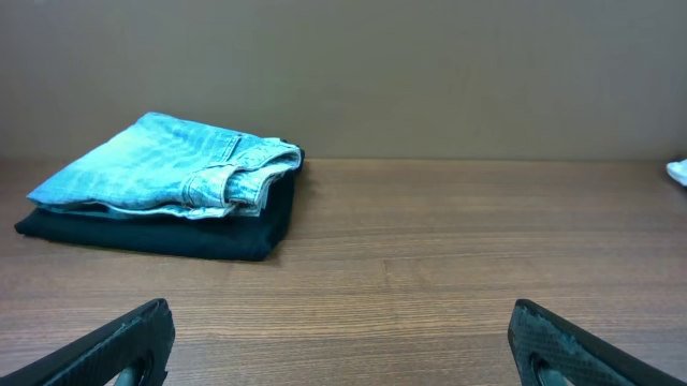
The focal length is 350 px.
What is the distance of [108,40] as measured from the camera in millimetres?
496

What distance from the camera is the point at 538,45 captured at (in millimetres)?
546

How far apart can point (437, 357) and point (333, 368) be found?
86 mm

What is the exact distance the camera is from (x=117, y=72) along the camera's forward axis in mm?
520

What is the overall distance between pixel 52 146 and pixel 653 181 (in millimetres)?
1030

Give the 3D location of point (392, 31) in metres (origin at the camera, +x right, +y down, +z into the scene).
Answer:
(0.072, -0.243, 0.518)

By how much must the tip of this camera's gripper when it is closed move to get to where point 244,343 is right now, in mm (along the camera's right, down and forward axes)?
(-82, 90, 192)

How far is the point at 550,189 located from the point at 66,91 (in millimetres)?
776

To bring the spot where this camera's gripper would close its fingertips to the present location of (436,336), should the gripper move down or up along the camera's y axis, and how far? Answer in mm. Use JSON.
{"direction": "down", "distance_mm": 90}

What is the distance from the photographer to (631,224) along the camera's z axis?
47.7 centimetres

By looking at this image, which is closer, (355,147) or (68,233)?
(68,233)

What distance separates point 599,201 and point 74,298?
68.3cm

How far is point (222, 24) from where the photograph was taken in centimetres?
49.5

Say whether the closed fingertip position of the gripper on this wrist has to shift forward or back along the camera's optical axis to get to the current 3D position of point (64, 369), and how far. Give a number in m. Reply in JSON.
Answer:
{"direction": "back", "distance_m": 0.035}

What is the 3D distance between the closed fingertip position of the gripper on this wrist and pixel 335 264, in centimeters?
28.7

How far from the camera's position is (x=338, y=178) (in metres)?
0.559

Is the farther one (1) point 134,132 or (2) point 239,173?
(1) point 134,132

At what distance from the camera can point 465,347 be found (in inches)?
11.53

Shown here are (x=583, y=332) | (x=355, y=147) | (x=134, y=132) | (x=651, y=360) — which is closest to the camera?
(x=583, y=332)

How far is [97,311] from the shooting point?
308mm

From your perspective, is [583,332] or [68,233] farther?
[68,233]

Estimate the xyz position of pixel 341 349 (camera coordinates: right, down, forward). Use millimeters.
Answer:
(-2, 128, 288)

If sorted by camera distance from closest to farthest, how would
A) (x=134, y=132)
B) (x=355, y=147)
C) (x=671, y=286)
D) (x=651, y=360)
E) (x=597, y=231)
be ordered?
(x=651, y=360)
(x=671, y=286)
(x=597, y=231)
(x=134, y=132)
(x=355, y=147)

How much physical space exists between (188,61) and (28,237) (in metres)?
0.306

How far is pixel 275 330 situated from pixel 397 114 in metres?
0.413

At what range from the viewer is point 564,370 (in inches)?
2.89

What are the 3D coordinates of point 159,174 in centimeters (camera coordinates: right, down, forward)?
(-21.6, -2.4, 40.6)
